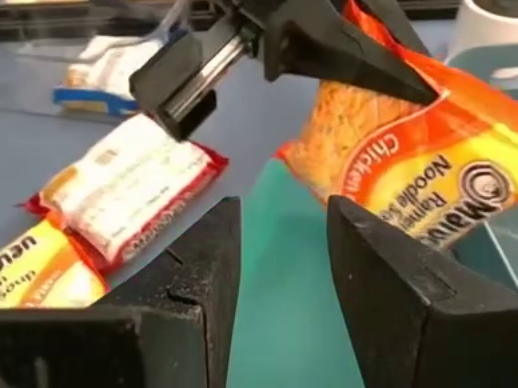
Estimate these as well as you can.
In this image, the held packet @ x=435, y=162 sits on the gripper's right.
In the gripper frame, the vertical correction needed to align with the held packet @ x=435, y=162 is 21 mm down.
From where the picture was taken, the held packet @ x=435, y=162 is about 196 mm away.
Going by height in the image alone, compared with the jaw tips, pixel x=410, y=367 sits lower.
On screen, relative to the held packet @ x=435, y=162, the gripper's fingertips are lower.
